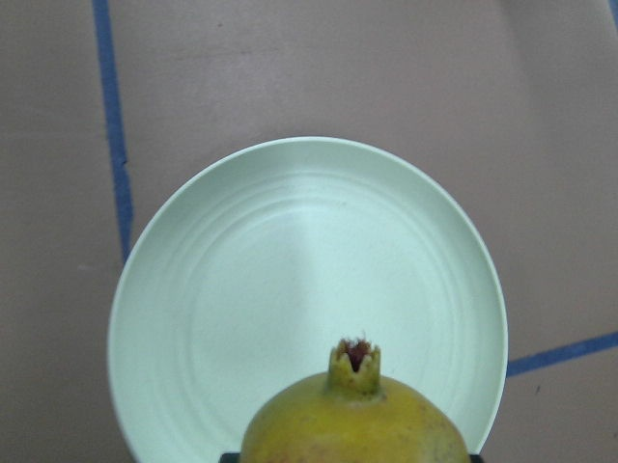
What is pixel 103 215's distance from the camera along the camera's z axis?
0.880ft

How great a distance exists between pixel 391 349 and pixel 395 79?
18.6 centimetres

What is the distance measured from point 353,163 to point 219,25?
0.13 m

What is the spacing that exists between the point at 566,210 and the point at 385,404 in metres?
0.25

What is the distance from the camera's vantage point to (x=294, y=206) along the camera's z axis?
0.28 metres

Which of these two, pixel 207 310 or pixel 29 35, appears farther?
pixel 29 35

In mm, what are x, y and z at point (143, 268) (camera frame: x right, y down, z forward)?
(-90, 21, 240)

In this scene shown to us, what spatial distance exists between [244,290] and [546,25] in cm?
30.9

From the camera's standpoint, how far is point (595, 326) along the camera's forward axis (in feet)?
1.03

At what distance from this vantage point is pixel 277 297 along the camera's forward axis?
270mm

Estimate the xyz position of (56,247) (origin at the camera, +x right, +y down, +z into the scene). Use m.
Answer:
(-0.148, 0.010, 0.261)

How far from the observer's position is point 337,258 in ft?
0.92

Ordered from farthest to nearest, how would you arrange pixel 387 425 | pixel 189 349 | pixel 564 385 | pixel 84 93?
pixel 564 385
pixel 84 93
pixel 189 349
pixel 387 425

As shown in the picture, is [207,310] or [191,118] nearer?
[207,310]

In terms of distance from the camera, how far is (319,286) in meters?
0.28

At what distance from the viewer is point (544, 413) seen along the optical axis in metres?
0.29

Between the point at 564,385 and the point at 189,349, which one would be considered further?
the point at 564,385

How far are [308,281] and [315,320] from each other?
0.080 feet

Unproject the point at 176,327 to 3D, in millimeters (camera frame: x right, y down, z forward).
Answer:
(-75, 55, 251)

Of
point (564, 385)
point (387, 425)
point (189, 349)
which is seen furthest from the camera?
point (564, 385)

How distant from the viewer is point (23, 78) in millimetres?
274

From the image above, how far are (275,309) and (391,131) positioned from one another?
14.5cm

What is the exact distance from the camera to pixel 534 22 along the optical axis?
0.35 meters
